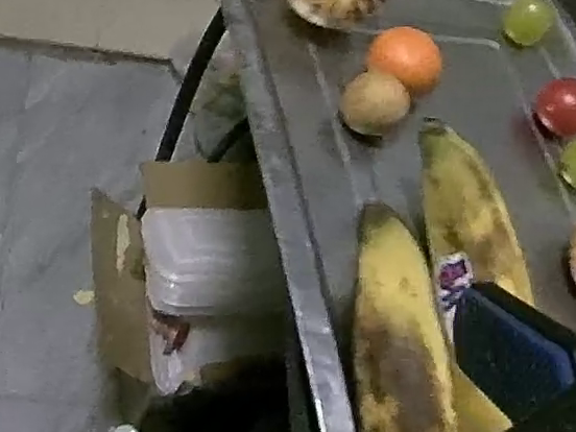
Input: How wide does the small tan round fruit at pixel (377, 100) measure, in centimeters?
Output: 2.8 cm
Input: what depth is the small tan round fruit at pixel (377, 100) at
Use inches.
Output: 12.1 in
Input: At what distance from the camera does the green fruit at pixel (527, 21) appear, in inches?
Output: 15.1 in
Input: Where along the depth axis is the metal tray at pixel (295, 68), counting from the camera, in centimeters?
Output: 34.0 cm
